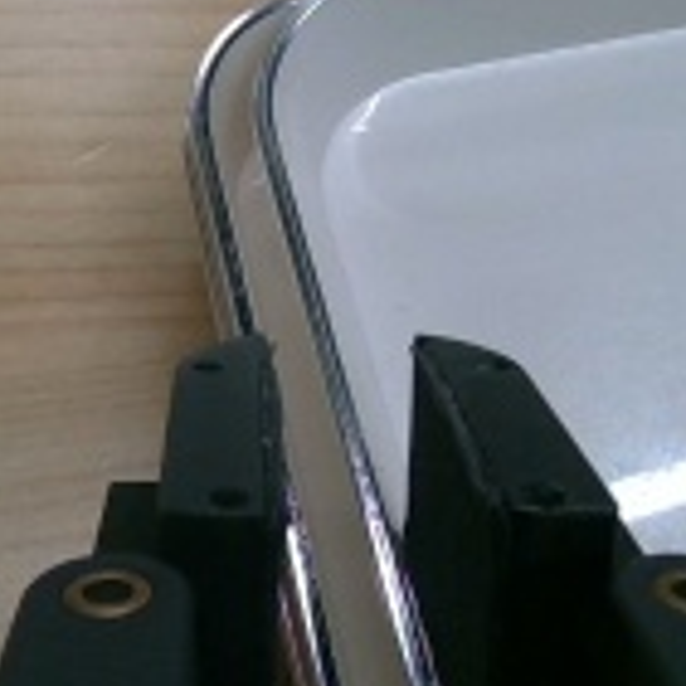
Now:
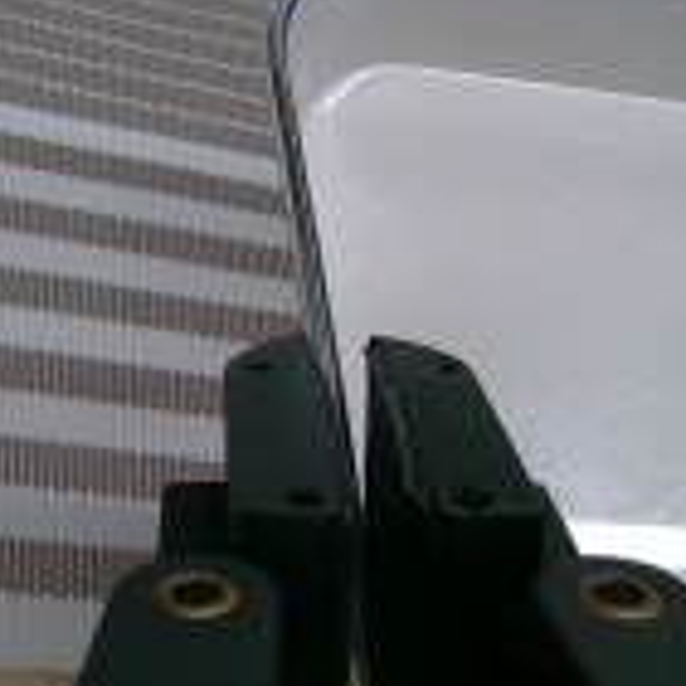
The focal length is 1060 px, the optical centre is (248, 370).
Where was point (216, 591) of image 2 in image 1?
on the gripper
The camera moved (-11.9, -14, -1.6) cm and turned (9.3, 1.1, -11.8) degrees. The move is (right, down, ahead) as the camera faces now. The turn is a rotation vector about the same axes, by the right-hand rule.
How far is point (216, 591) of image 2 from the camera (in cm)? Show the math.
Same point in image 1: it moves with the camera, so can't triangulate
Depth ≈ 7.2 cm
